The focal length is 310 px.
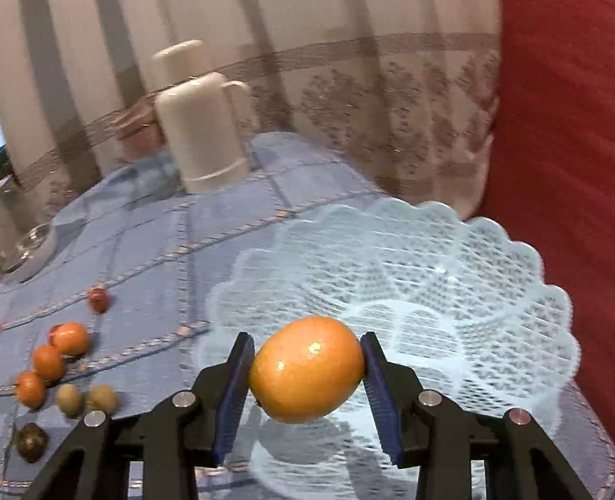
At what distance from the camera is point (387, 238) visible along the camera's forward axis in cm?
24.1

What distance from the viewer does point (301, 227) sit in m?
0.235

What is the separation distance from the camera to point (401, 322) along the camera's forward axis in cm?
21.1

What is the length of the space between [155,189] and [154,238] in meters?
0.203

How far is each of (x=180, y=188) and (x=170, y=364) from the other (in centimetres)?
37.9

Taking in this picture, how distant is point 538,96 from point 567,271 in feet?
1.705

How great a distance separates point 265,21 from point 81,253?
1.963 feet

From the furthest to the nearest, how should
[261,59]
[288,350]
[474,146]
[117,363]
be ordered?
[474,146]
[261,59]
[117,363]
[288,350]

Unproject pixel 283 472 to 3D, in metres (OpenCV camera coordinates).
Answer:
(-0.011, 0.100, 0.112)

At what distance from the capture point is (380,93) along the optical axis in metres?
0.698

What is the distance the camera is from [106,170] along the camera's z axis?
1.800 ft

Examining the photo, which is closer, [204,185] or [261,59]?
[204,185]

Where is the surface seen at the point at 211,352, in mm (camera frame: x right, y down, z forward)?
(-55, 58, 162)

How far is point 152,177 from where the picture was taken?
1.737ft

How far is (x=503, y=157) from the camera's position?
0.843m

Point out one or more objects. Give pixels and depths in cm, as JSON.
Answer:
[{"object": "desk", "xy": [147, 256], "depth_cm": 35.4}]

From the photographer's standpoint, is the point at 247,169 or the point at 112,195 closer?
the point at 247,169

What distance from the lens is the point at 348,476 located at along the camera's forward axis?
0.121 meters
